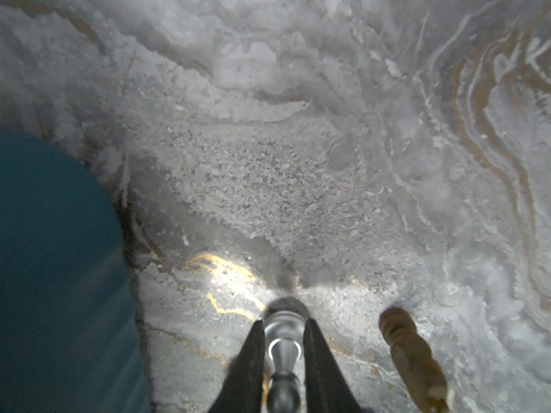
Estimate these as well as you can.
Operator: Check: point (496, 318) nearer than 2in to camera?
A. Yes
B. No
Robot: B.
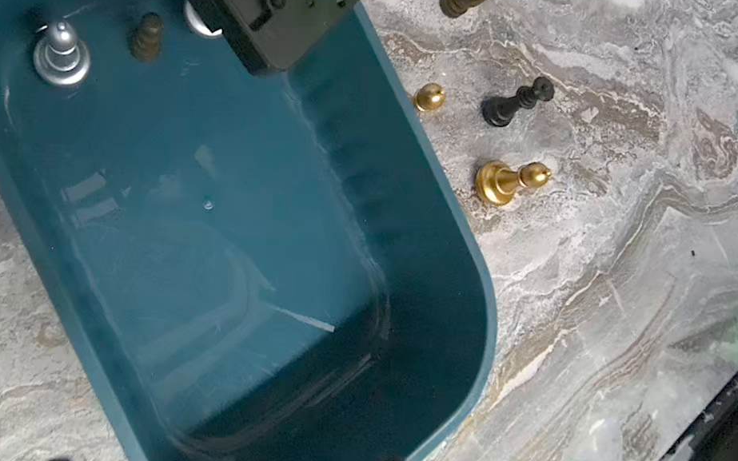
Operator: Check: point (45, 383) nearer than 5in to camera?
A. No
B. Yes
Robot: A.
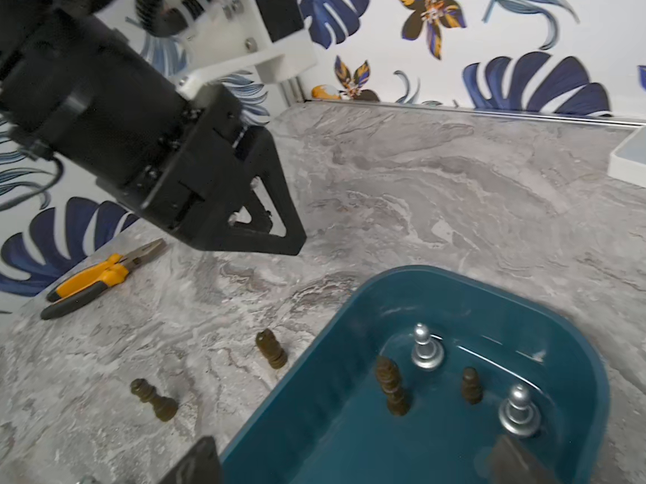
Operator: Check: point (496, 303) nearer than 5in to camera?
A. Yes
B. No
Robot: B.
